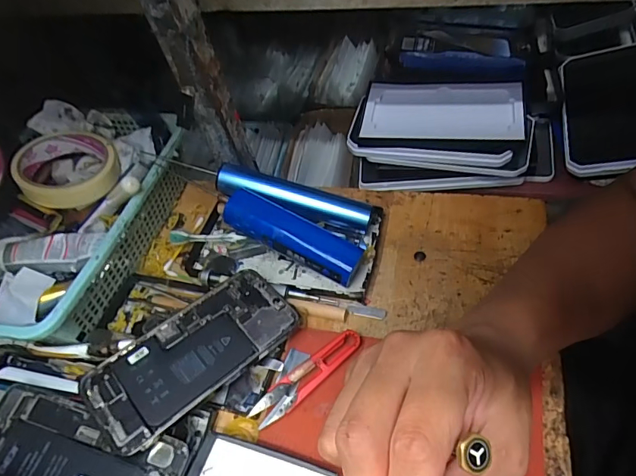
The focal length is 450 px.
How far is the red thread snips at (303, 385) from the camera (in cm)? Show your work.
Edges: (250, 417), (346, 330)
Physical size ~ 10.3 cm
Apparent size = sqrt((346 - 250)**2 + (417 - 330)**2) = 130 px
Distance = focal length * physical size / apparent size = 450 * 10.3 / 130 = 35.7 cm
